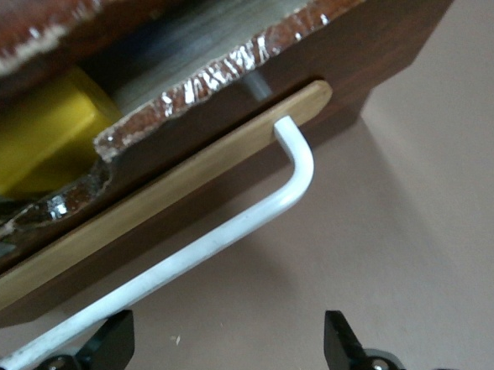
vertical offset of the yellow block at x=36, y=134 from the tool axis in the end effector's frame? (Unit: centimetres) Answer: 9.0 cm up.
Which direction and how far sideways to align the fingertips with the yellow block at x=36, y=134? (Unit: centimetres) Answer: 5.9 cm to the left.
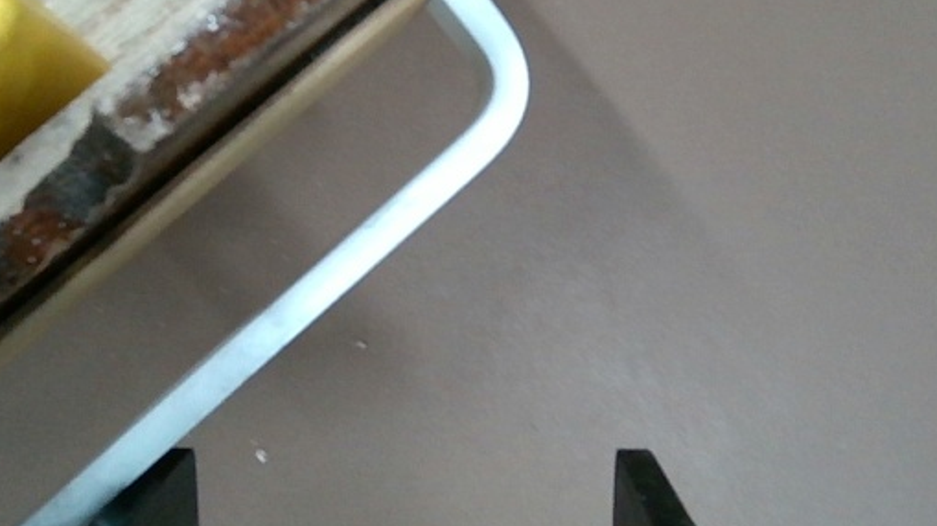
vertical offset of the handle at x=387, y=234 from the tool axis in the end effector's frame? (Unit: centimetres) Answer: 6.2 cm up.
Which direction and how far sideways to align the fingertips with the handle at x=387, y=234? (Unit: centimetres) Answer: 0.1 cm to the left.
